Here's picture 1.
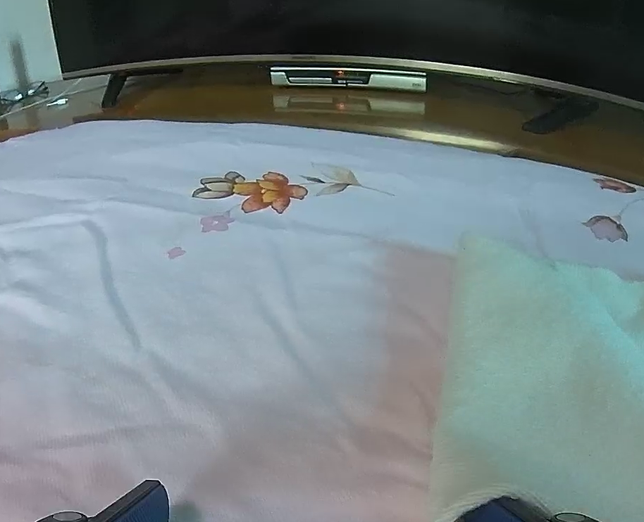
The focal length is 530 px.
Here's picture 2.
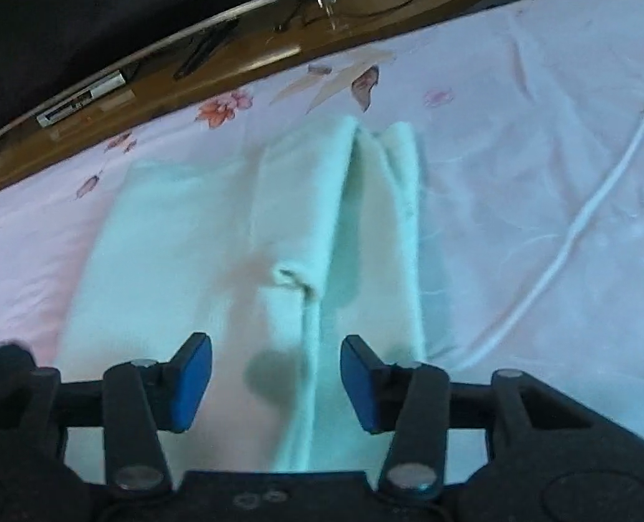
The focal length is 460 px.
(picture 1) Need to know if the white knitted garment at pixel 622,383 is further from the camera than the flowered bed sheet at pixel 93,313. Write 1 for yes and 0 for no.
0
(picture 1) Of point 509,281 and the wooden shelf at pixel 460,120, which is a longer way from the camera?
wooden shelf at pixel 460,120
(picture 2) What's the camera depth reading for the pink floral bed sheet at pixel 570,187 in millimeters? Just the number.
227
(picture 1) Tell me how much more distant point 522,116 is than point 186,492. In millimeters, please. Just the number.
606
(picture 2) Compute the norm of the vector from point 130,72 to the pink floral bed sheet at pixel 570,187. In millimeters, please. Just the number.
972
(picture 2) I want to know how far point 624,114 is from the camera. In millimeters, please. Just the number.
244
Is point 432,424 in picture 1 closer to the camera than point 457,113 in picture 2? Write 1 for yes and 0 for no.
1
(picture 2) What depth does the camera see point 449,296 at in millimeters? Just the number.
210
